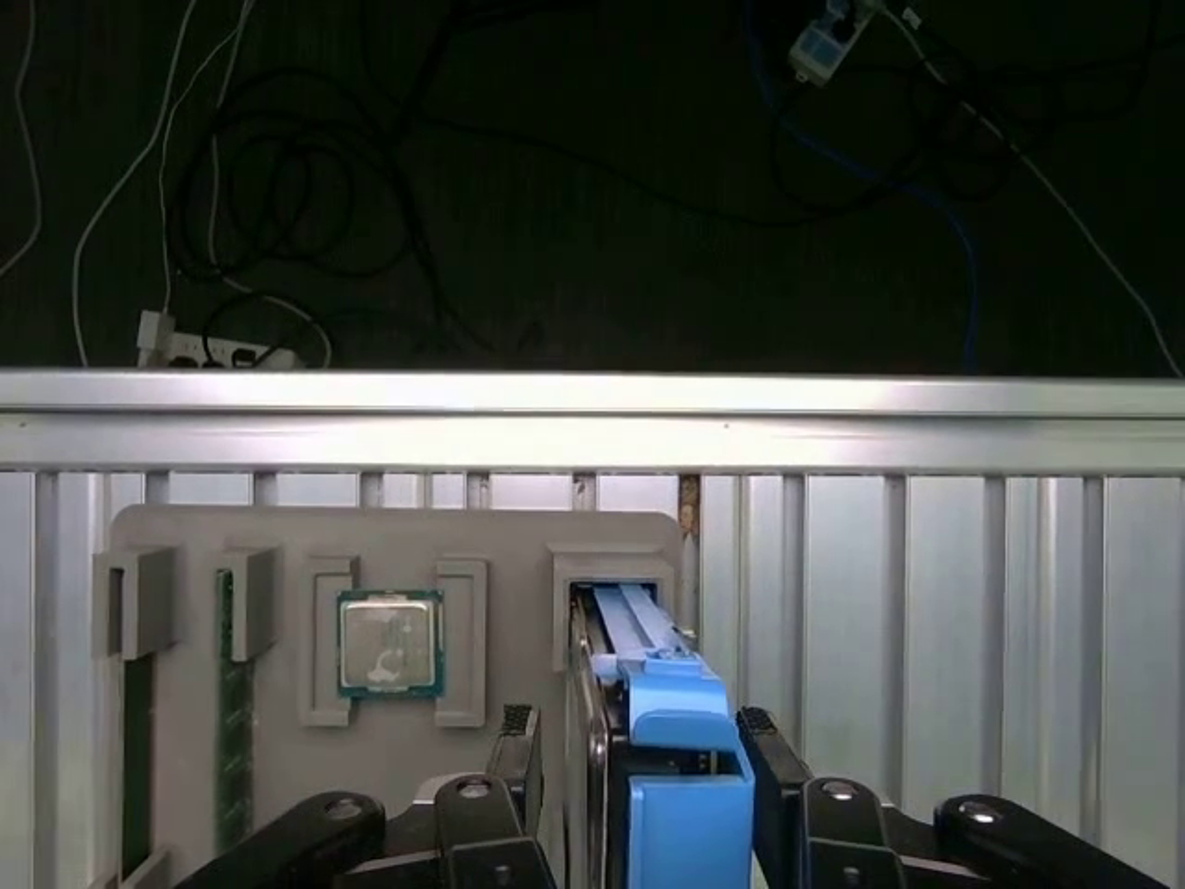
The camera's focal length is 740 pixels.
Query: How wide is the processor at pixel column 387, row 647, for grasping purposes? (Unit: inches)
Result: Roughly 1.4 inches.
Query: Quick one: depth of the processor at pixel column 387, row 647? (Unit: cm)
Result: The camera is 25.2 centimeters from the processor at pixel column 387, row 647.
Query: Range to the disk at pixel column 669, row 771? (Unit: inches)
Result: Close to 4.8 inches.
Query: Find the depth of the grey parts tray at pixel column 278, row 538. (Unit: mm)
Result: 260 millimeters.
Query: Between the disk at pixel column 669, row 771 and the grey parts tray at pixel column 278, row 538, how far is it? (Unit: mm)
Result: I'd say 188 millimeters.
